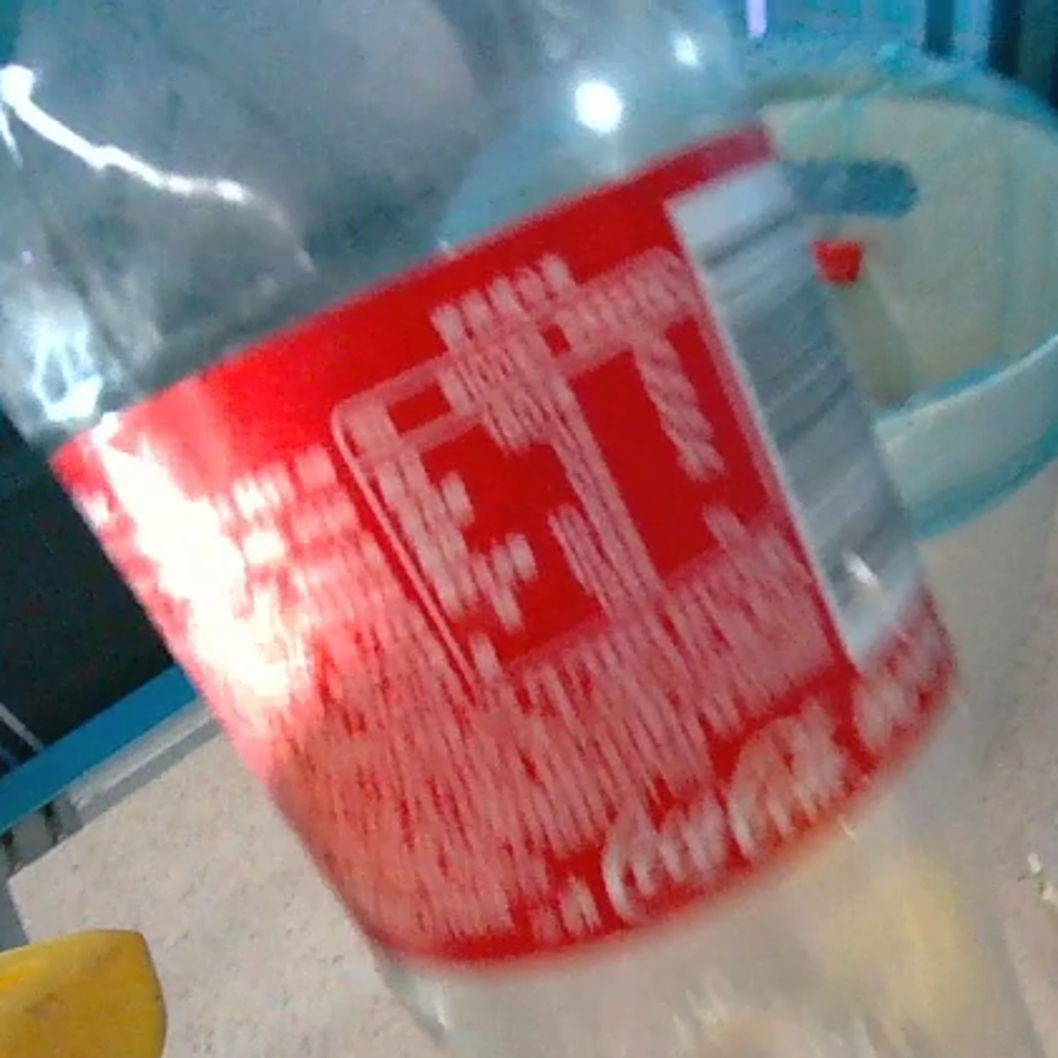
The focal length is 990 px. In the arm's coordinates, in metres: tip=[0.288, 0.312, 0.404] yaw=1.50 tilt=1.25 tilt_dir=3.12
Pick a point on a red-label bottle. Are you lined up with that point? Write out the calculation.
Red-label bottle: pixel (554, 629)
Spot straight below the gripper: (644, 978)
Gap right in the image ≈ 0.002 m
Gap up in the image ≈ 0.001 m
Image right, in the arm's axes = (cos(yaw), sin(yaw)) = (cos(1.50), sin(1.50)) = (0.071, 0.997)
Image up, in the arm's axes = (-sin(yaw), cos(yaw)) = (-0.997, 0.071)
Move = gap right × image right + gap up × image up = 0.002 × (0.071, 0.997) + 0.001 × (-0.997, 0.071) = (-0.001, 0.002) m
New position = tip + move = (0.288, 0.312) + (-0.001, 0.002) = (0.287, 0.314) m
Distance to move = √((-0.001)² + 0.002²) = 0.002 m
Lined up (within 0.02 m)? 0.002 < 0.02, so yes
